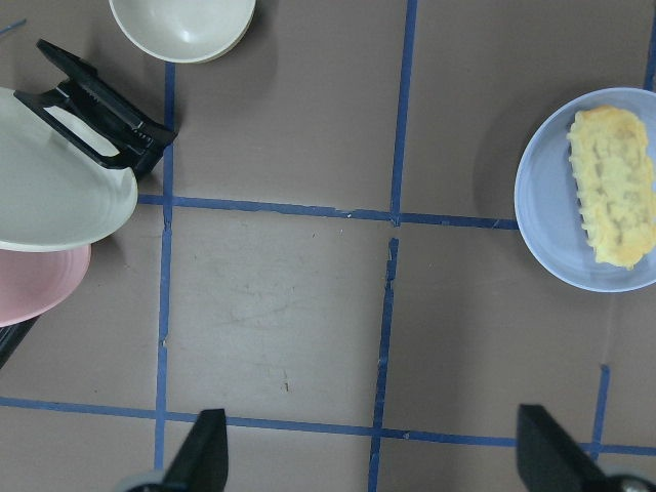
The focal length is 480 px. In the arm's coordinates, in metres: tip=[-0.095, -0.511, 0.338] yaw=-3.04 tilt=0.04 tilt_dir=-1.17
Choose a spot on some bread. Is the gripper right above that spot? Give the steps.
Bread: at (611, 163)
Where the gripper would land: (349, 278)
Offset right in the image ≈ 0.242 m
Offset up in the image ≈ 0.110 m
Image right, in the arm's axes = (cos(yaw), sin(yaw)) = (cos(-3.04), sin(-3.04)) = (-0.995, -0.101)
Image up, in the arm's axes = (-sin(yaw), cos(yaw)) = (0.101, -0.995)
Move = offset right × image right + offset up × image up = 0.242 × (-0.995, -0.101) + 0.110 × (0.101, -0.995) = (-0.230, -0.134) m
Target = tip + move = (-0.095, -0.511) + (-0.230, -0.134) = (-0.325, -0.645) m
Length of the move = √((-0.230)² + (-0.134)²) = 0.266 m
Lined up (within 0.02 m)? 0.266 ≥ 0.02, so no
